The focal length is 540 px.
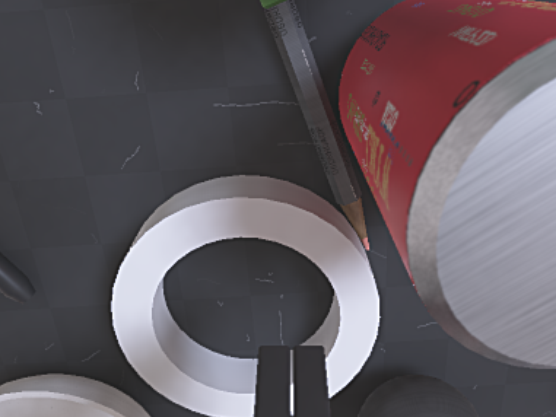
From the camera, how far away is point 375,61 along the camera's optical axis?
5.99 inches

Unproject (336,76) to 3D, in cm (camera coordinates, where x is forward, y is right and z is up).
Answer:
(20.1, 2.1, 4.8)

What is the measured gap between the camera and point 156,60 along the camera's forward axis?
0.198m

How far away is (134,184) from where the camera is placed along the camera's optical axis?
0.216 metres

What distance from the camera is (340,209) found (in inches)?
8.70

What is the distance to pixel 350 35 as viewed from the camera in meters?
0.195

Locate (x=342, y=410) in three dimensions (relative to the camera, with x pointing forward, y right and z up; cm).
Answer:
(26.3, 3.2, -10.2)

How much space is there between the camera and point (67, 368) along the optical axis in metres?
0.252

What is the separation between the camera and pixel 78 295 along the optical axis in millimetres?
236

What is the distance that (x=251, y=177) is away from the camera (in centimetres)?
21.3
